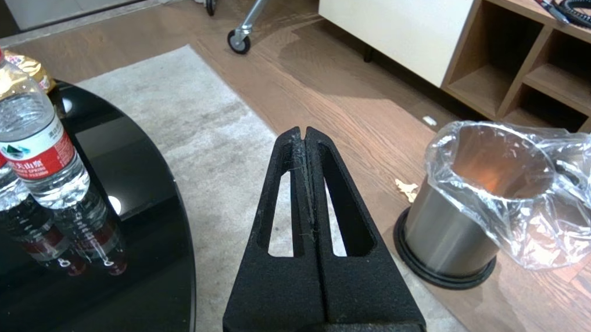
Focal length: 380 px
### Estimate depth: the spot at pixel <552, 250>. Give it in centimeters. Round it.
approx. 63 centimeters

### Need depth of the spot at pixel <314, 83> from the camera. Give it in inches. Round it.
approx. 54 inches

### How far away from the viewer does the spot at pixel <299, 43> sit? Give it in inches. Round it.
approx. 61 inches

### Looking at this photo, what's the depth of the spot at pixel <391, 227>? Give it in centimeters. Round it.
approx. 95 centimeters

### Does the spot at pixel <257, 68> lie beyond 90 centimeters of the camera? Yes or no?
yes

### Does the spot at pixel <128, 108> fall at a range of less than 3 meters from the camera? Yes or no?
yes

